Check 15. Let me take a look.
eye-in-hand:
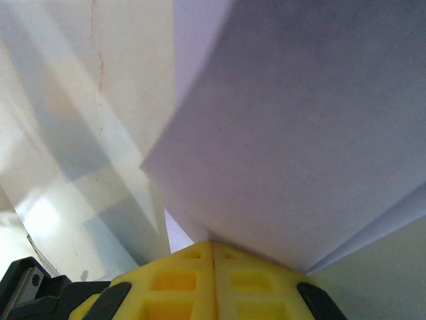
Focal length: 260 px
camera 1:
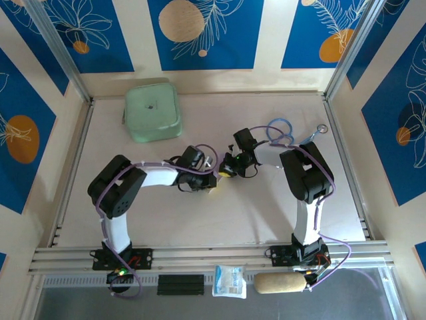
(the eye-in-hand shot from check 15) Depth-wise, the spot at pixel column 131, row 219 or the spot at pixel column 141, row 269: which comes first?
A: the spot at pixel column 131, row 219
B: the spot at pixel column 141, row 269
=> B
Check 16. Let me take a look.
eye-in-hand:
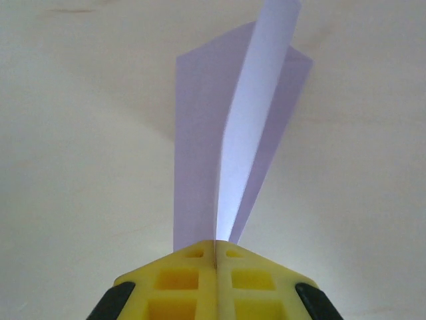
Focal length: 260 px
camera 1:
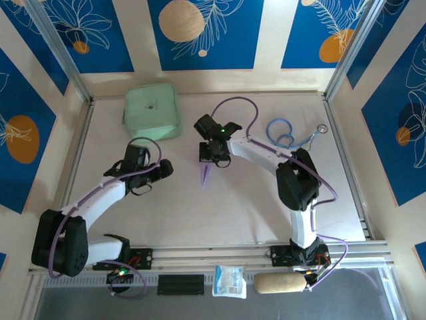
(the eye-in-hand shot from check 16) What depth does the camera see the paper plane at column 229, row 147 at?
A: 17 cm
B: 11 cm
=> A
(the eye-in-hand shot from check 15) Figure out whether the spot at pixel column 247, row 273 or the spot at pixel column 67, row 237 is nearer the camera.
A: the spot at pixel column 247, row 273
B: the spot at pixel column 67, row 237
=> A
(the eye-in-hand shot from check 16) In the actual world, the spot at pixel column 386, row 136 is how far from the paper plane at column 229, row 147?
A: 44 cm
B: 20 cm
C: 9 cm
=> C
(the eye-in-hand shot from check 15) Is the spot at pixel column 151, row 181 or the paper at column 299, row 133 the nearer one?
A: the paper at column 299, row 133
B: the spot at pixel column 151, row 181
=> A
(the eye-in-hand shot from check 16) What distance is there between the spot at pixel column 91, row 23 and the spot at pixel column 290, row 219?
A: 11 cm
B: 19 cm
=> B
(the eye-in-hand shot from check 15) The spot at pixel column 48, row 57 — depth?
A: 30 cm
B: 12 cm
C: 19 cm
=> B
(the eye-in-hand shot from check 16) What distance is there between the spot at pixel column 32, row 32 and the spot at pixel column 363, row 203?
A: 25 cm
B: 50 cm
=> A
